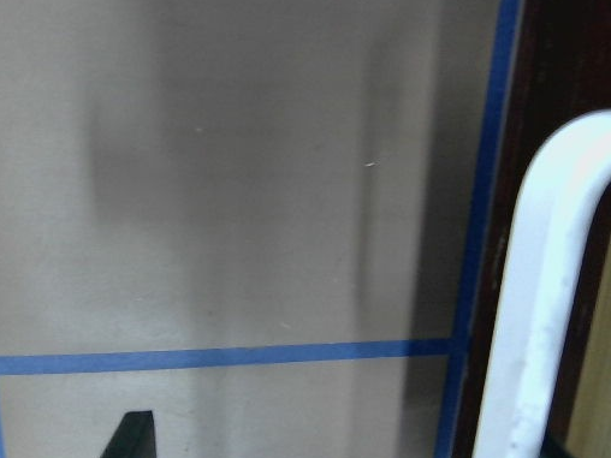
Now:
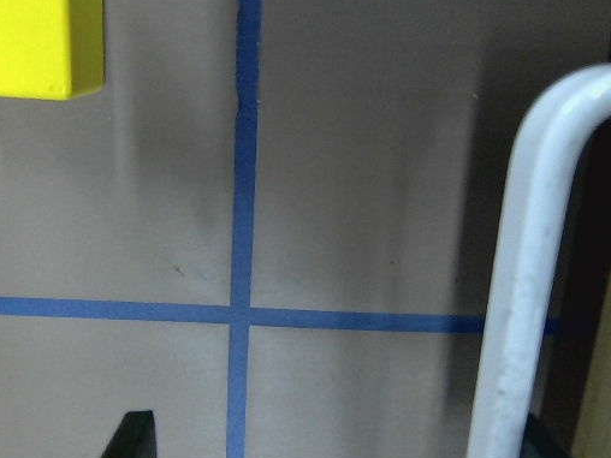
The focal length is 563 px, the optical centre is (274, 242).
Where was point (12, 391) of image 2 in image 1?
out of view
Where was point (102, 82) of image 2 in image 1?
out of view
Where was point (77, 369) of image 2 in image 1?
out of view
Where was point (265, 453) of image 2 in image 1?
out of view
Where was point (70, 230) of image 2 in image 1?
out of view
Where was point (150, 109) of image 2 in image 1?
out of view
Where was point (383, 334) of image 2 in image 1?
[142, 372]
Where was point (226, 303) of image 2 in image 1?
out of view
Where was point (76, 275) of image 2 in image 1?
out of view
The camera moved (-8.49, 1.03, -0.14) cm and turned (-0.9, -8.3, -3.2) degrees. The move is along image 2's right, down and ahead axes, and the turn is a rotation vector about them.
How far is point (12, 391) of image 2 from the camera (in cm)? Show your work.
Same point in image 1: out of view, so can't triangulate
Depth ≈ 30.1 cm
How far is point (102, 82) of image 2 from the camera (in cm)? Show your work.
Same point in image 1: out of view, so can't triangulate
Depth ≈ 24.3 cm
